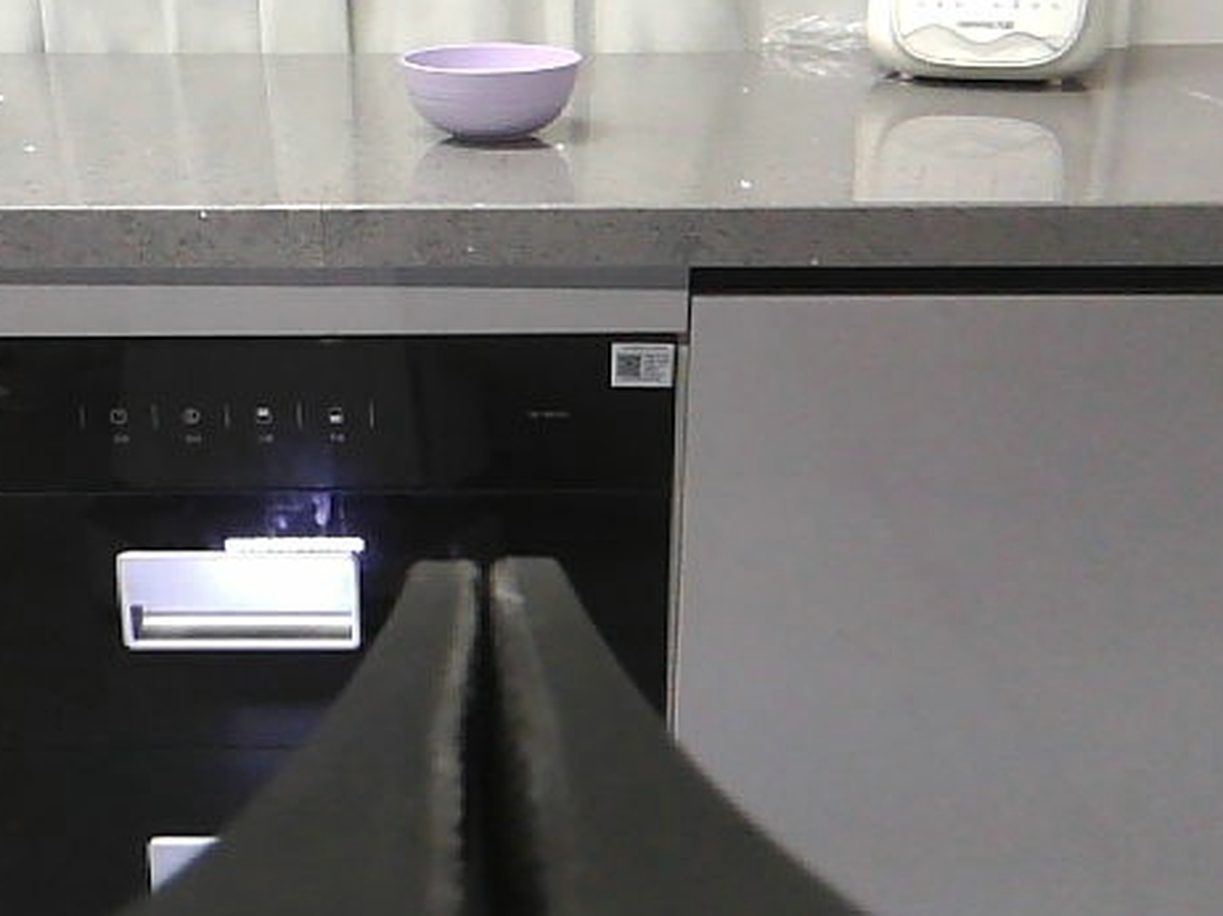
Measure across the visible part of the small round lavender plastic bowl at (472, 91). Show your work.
Real span ≈ 11.6 cm
Edges: (408, 91), (570, 91)
Span in pixels = 570 - 408 = 162 px
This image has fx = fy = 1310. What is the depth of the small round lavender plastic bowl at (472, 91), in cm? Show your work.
Depth = focal length · real span / span in pixels = 1310 · 11.6 / 162 = 93.8 cm
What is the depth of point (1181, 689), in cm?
88.3
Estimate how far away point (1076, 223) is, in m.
0.783
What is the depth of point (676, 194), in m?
0.815
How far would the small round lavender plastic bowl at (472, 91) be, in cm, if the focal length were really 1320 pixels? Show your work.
Depth = focal length · real span / span in pixels = 1320 · 11.6 / 162 = 94.5 cm
